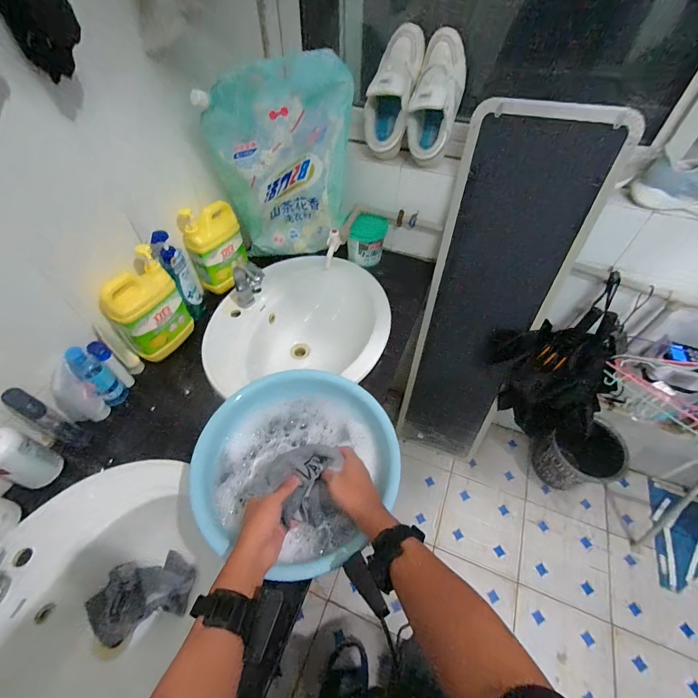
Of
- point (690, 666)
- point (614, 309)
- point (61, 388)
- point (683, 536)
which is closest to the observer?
point (61, 388)

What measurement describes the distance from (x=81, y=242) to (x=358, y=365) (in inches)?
24.16

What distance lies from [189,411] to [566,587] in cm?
138.2

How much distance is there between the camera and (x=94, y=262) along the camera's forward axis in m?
0.699

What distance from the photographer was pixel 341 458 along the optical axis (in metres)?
0.532

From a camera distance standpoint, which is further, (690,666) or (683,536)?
(683,536)

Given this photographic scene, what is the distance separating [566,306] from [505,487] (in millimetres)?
806

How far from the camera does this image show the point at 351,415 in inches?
26.13

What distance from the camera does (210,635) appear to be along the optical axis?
36.9 centimetres

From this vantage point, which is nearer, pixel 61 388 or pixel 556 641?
pixel 61 388

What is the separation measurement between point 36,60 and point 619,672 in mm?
1968

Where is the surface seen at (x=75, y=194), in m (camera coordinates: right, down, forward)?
(-0.493, -0.280, 0.621)

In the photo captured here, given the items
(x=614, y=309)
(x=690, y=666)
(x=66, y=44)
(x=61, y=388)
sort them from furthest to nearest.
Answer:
1. (x=690, y=666)
2. (x=614, y=309)
3. (x=61, y=388)
4. (x=66, y=44)

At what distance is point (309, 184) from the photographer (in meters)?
0.955

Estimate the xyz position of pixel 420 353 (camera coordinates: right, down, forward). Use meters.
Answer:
(0.254, 0.016, 1.218)

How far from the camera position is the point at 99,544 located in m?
0.614

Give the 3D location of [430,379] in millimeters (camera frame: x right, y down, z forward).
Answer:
(299, 112, 1265)

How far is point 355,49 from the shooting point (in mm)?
879

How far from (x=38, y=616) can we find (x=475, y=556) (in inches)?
48.02

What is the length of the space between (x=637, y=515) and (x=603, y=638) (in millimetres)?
462

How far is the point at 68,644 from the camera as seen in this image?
1.846 ft

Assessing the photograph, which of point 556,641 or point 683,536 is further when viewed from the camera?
point 683,536

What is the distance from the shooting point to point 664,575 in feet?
3.994
